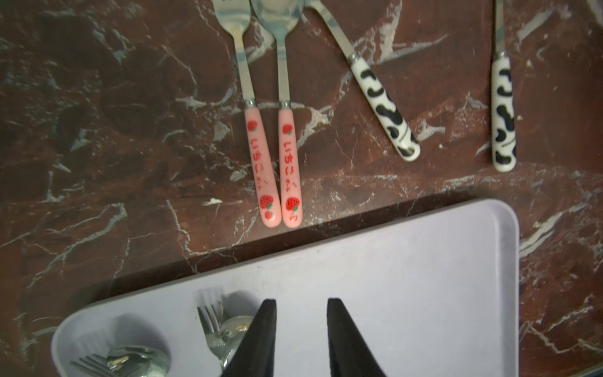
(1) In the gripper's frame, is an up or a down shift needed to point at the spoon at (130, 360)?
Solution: down
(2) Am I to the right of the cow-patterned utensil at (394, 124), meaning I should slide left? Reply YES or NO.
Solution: NO
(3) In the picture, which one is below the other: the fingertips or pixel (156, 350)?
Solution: pixel (156, 350)
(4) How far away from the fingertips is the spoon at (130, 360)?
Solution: around 153 mm
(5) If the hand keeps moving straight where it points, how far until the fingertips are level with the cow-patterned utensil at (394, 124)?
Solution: around 97 mm
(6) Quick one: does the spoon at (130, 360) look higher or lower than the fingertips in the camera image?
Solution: lower
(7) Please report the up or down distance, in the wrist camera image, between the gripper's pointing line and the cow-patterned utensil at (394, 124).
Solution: 56 mm up
